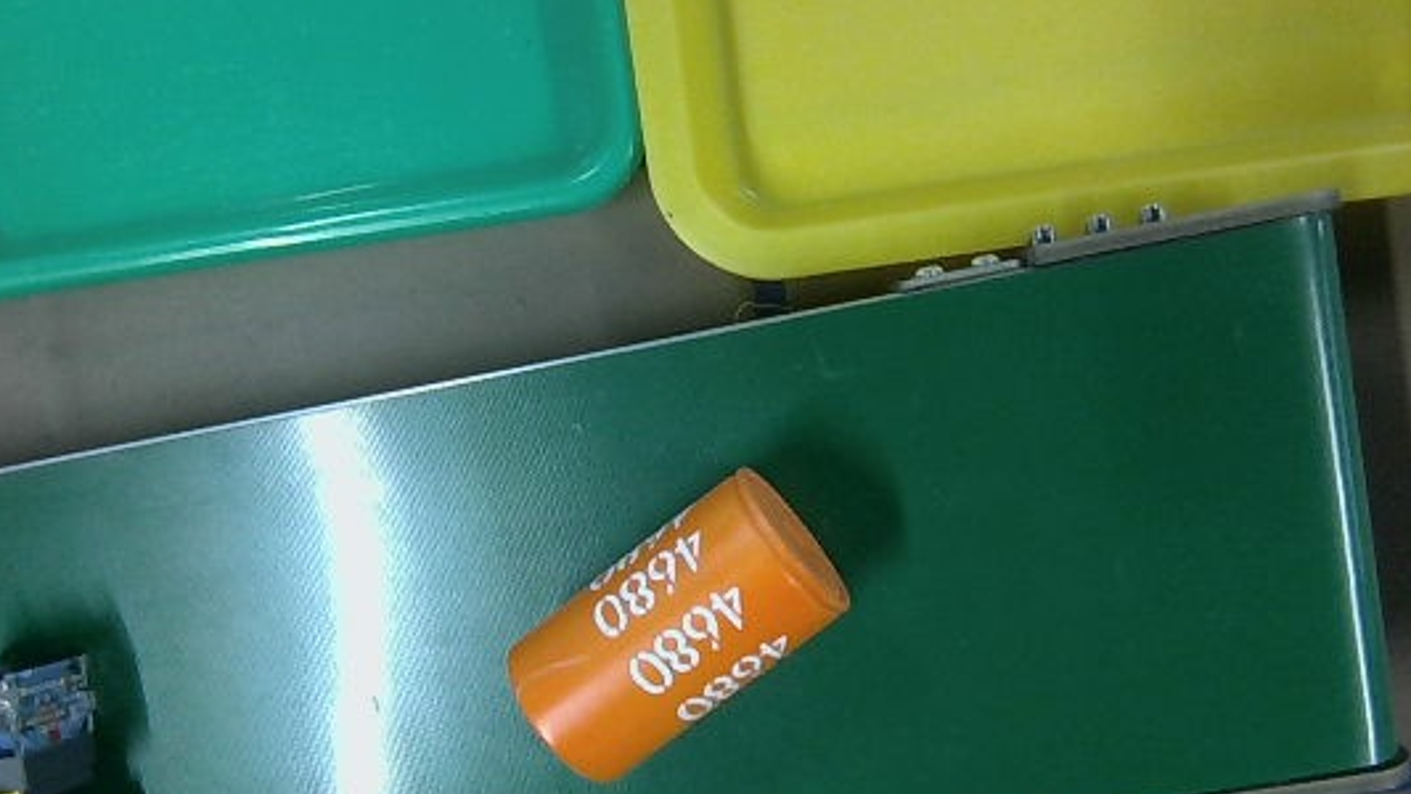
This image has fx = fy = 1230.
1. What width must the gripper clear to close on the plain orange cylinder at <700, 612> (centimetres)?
4.5 centimetres
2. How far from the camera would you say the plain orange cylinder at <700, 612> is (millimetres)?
302 millimetres
